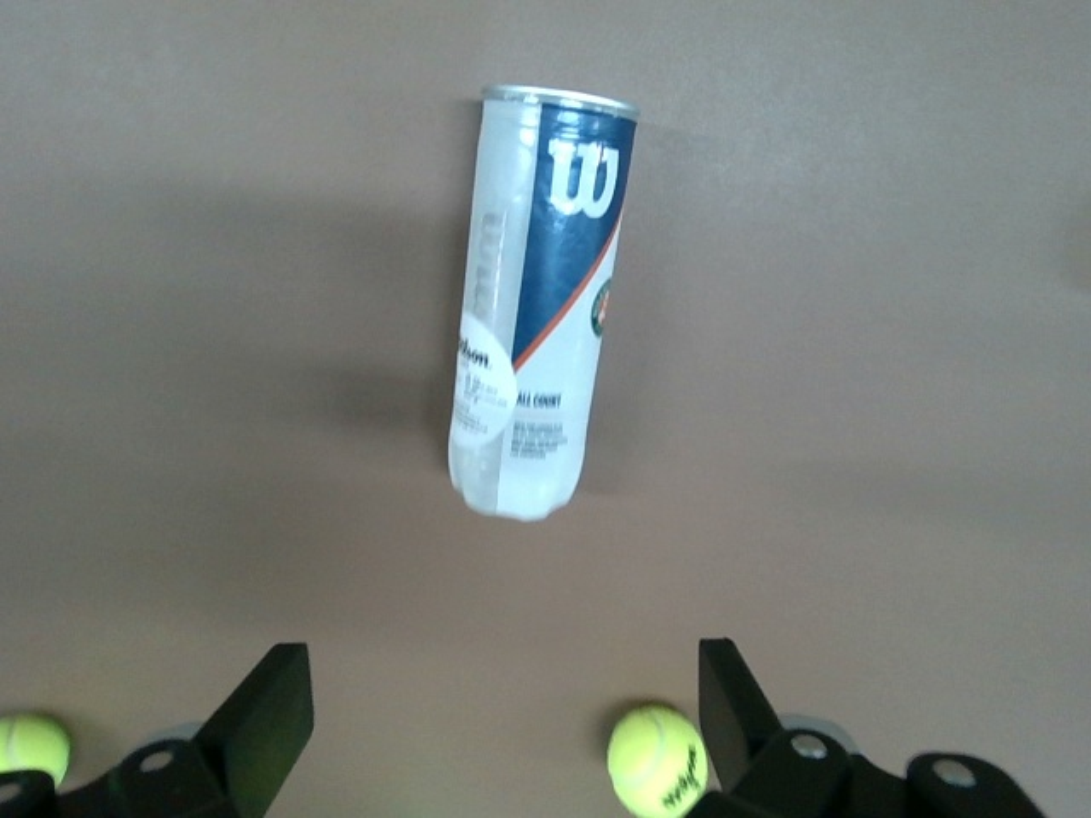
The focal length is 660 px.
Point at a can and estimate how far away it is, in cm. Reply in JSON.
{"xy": [554, 149], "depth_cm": 28.3}
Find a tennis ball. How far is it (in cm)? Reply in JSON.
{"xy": [657, 757], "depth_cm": 43.1}
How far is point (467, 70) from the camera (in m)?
0.338
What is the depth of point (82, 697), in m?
0.486
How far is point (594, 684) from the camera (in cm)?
47.1
